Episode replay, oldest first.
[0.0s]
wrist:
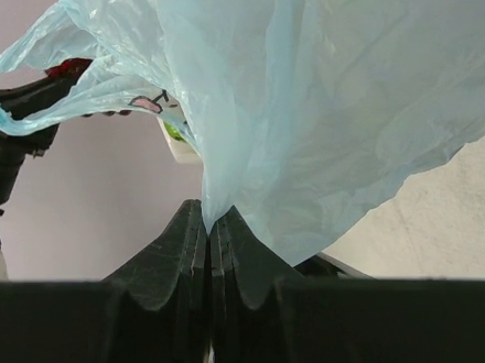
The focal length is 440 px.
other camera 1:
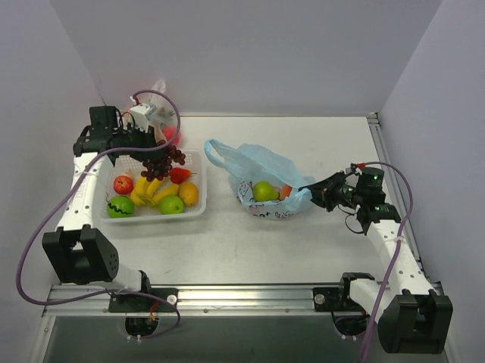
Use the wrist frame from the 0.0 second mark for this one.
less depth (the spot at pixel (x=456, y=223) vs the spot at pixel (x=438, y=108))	The spot at pixel (x=438, y=108)
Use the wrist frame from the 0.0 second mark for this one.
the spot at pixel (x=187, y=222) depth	11.7 centimetres
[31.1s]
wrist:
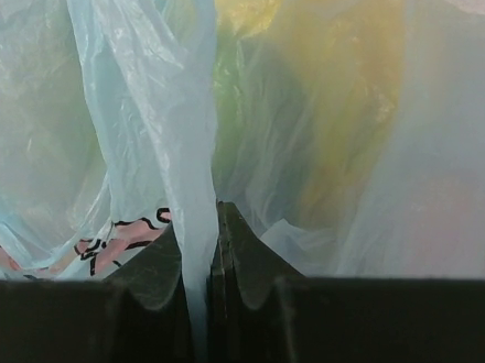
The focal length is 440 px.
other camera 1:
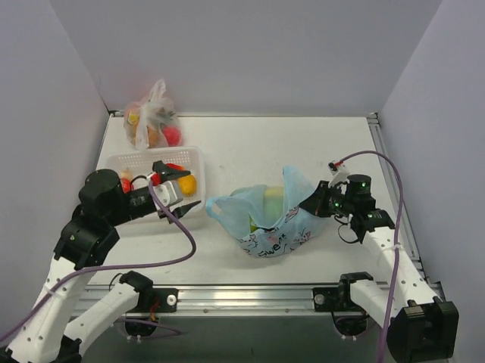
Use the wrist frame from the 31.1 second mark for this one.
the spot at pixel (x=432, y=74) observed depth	23.1 centimetres
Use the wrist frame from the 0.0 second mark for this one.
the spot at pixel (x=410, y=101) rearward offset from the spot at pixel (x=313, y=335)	15.2 centimetres
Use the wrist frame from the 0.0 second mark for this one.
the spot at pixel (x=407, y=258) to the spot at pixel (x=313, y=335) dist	42.2 centimetres
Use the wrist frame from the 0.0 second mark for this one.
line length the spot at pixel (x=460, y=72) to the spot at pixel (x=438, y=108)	2.0 centimetres
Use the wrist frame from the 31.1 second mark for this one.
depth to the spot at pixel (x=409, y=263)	23.1 centimetres
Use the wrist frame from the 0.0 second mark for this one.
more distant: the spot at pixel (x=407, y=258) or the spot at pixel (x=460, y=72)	The spot at pixel (x=407, y=258)
